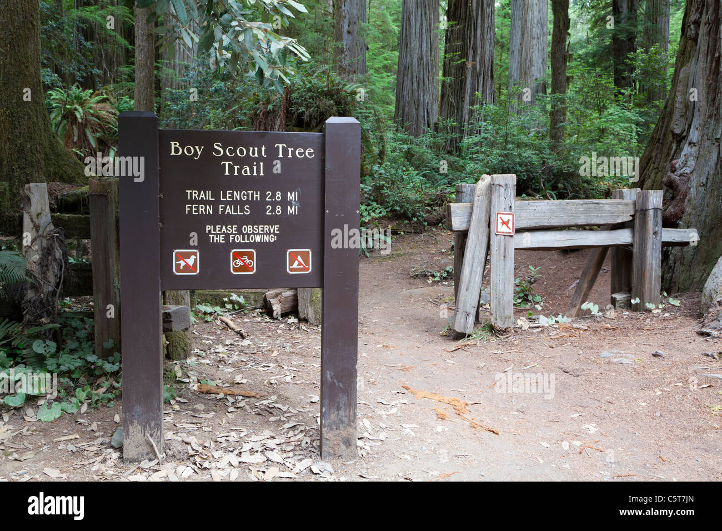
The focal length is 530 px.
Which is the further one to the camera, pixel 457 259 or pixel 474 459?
pixel 457 259

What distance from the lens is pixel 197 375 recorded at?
4.95 meters

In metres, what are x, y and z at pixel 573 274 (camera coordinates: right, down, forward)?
(3.99, 0.16, 9.92)

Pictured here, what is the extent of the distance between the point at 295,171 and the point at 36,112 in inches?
146

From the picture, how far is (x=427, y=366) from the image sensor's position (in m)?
5.57

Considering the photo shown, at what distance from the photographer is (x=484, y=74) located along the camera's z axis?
15422 mm

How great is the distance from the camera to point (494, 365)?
18.1 feet

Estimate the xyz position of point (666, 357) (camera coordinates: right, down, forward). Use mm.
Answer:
(2965, 893, 5133)

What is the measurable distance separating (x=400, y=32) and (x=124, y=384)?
15.0 meters

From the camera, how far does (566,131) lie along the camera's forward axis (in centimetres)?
1571

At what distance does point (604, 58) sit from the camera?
17297mm

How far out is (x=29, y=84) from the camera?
217 inches

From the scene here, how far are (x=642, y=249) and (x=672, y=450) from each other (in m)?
3.78

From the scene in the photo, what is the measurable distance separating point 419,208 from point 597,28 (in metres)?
11.3

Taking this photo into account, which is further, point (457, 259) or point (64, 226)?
point (457, 259)

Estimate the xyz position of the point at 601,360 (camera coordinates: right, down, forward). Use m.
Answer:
(2.41, 0.96, 5.31)

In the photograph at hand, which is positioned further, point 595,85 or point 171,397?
point 595,85

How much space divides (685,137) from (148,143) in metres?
7.24

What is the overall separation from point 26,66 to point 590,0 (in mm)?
18980

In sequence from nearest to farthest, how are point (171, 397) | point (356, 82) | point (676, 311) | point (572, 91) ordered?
point (171, 397) < point (676, 311) < point (356, 82) < point (572, 91)

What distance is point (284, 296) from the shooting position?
6902 millimetres

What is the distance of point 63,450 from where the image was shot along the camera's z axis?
358 cm

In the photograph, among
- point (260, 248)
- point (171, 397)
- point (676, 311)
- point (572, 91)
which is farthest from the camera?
point (572, 91)
